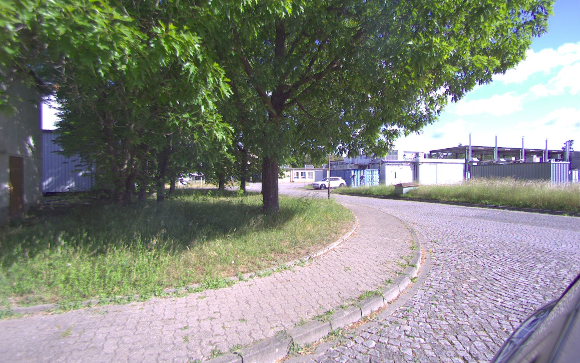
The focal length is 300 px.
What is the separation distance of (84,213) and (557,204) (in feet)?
64.4

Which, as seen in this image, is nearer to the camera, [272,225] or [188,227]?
[188,227]

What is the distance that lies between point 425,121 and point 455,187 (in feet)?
45.8

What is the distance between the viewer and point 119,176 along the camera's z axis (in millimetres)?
10910

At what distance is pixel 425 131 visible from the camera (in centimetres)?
906

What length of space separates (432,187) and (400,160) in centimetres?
2435

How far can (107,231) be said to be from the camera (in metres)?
5.82

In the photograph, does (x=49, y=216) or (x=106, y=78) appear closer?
(x=106, y=78)

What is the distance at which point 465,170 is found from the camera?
49.0m

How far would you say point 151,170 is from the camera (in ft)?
41.5

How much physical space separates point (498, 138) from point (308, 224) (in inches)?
2513

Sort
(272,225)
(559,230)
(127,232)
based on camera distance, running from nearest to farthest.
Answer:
(127,232), (272,225), (559,230)

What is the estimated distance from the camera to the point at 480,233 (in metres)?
8.24

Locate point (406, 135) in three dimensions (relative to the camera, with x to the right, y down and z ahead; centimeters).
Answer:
(378, -127, 940)

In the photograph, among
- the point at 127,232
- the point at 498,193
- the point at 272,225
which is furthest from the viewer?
the point at 498,193

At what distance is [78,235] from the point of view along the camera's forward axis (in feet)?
19.2

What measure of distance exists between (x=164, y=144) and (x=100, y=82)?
197 cm

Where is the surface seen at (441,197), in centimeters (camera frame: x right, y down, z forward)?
(1034, 124, 1994)

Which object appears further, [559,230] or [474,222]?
[474,222]

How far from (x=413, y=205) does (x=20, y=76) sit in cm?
1642

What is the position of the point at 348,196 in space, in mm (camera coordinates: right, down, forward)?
(5155, 1431, 24654)

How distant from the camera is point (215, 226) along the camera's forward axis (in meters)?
6.94

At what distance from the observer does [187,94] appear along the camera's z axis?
3169 mm
